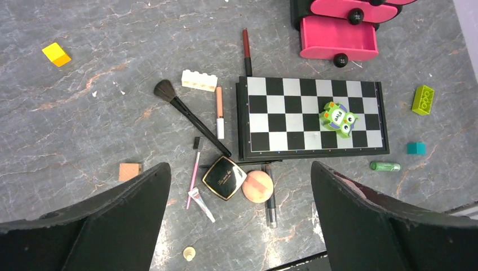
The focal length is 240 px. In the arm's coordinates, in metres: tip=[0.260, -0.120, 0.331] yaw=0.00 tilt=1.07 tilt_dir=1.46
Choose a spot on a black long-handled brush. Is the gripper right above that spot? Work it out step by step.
Black long-handled brush: at (192, 116)
Spot straight below the gripper: (207, 175)
Offset right in the image ≈ -0.029 m
Offset up in the image ≈ 0.110 m
Image right, in the arm's axes = (cos(yaw), sin(yaw)) = (cos(0.00), sin(0.00)) = (1.000, 0.000)
Image up, in the arm's axes = (-sin(yaw), cos(yaw)) = (0.000, 1.000)
Move = offset right × image right + offset up × image up = -0.029 × (1.000, 0.000) + 0.110 × (0.000, 1.000) = (-0.029, 0.110) m
Goal = tip + move = (0.260, -0.120) + (-0.029, 0.110) = (0.231, -0.010) m
Length of the move = √((-0.029)² + 0.110²) = 0.114 m
Lined up (within 0.02 m)? 0.114 ≥ 0.02, so no
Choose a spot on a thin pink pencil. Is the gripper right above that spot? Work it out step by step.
Thin pink pencil: at (194, 178)
Spot straight below the gripper: (207, 175)
Offset right in the image ≈ -0.023 m
Offset up in the image ≈ -0.004 m
Image right, in the arm's axes = (cos(yaw), sin(yaw)) = (cos(0.00), sin(0.00)) = (1.000, 0.000)
Image up, in the arm's axes = (-sin(yaw), cos(yaw)) = (0.000, 1.000)
Move = offset right × image right + offset up × image up = -0.023 × (1.000, 0.000) + (-0.004) × (0.000, 1.000) = (-0.023, -0.004) m
Goal = tip + move = (0.260, -0.120) + (-0.023, -0.004) = (0.237, -0.124) m
Length of the move = √((-0.023)² + (-0.004)²) = 0.023 m
Lined up (within 0.02 m)? 0.023 ≥ 0.02, so no
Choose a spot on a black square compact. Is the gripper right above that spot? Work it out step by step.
Black square compact: at (224, 178)
Spot straight below the gripper: (207, 175)
Offset right in the image ≈ 0.031 m
Offset up in the image ≈ -0.004 m
Image right, in the arm's axes = (cos(yaw), sin(yaw)) = (cos(0.00), sin(0.00)) = (1.000, 0.000)
Image up, in the arm's axes = (-sin(yaw), cos(yaw)) = (0.000, 1.000)
Move = offset right × image right + offset up × image up = 0.031 × (1.000, 0.000) + (-0.004) × (0.000, 1.000) = (0.031, -0.004) m
Goal = tip + move = (0.260, -0.120) + (0.031, -0.004) = (0.291, -0.124) m
Length of the move = √(0.031² + (-0.004)²) = 0.031 m
Lined up (within 0.02 m)? 0.031 ≥ 0.02, so no
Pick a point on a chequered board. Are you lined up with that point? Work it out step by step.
Chequered board: at (312, 116)
Spot straight below the gripper: (207, 175)
Offset right in the image ≈ 0.203 m
Offset up in the image ≈ 0.115 m
Image right, in the arm's axes = (cos(yaw), sin(yaw)) = (cos(0.00), sin(0.00)) = (1.000, 0.000)
Image up, in the arm's axes = (-sin(yaw), cos(yaw)) = (0.000, 1.000)
Move = offset right × image right + offset up × image up = 0.203 × (1.000, 0.000) + 0.115 × (0.000, 1.000) = (0.203, 0.115) m
Goal = tip + move = (0.260, -0.120) + (0.203, 0.115) = (0.463, -0.005) m
Length of the move = √(0.203² + 0.115²) = 0.233 m
Lined up (within 0.02 m)? 0.233 ≥ 0.02, so no
